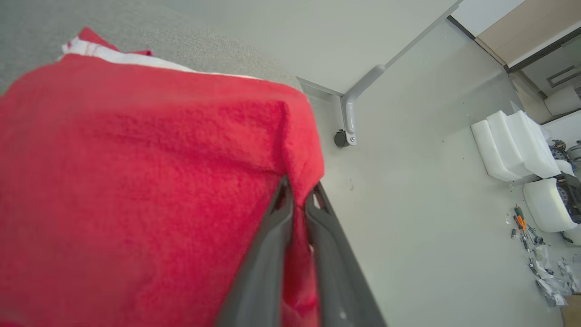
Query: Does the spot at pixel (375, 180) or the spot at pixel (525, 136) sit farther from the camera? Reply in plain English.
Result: Of the spot at pixel (375, 180) and the spot at pixel (525, 136), the more remote from the camera is the spot at pixel (525, 136).
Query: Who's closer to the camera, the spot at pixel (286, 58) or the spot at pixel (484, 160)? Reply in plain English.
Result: Of the spot at pixel (286, 58) and the spot at pixel (484, 160), the lower depth value goes to the spot at pixel (286, 58).
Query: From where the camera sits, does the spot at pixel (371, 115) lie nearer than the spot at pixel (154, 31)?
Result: no
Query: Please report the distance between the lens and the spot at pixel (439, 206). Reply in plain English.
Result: The distance between the lens and the spot at pixel (439, 206) is 100.9 cm.
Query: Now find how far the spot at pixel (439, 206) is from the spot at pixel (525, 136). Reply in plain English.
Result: The distance separating the spot at pixel (525, 136) and the spot at pixel (439, 206) is roughly 78.9 cm.
